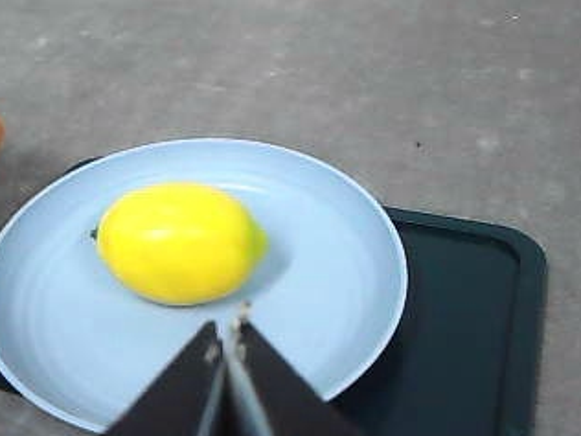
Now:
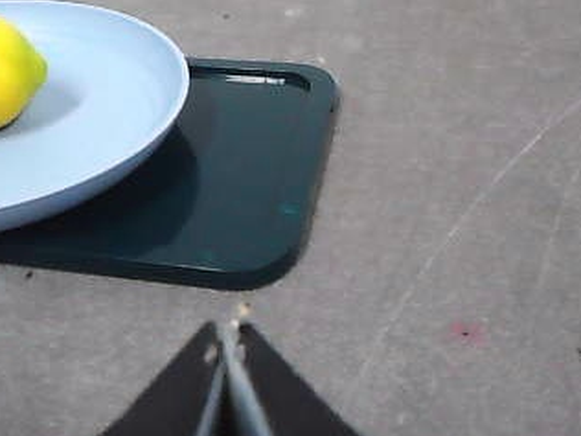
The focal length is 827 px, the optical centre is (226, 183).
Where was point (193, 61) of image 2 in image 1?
[395, 214]
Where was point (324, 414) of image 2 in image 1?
on the gripper
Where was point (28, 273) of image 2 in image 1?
out of view
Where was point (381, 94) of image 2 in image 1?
out of view
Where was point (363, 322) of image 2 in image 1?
out of view
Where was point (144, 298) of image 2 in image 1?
out of view
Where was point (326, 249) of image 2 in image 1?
out of view
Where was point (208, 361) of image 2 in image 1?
on the gripper
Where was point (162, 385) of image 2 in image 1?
on the gripper
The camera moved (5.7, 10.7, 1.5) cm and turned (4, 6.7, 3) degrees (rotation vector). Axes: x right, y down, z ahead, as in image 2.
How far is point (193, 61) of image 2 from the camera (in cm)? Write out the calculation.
Match in image 1: (395, 214)
Lens distortion: small
Corrected for the turn = (395, 214) rotated by (-4, -6.7, -3) degrees = (300, 265)
Shift in y = 265 - 61 = 204 px
Pixels from centre = 265 - 183 = 82 px
Depth = (focal length * move down - pixels from centre * move ahead) / shift = (827 * 10.7 - 82 * 1.5) / 204 = (8848.9 - 123) / 204 = 8725.9 / 204 = 42.8 cm
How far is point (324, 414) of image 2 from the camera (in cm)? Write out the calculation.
Match in image 1: it moves with the camera, so can't triangulate
Estimated depth ~ 9.8 cm
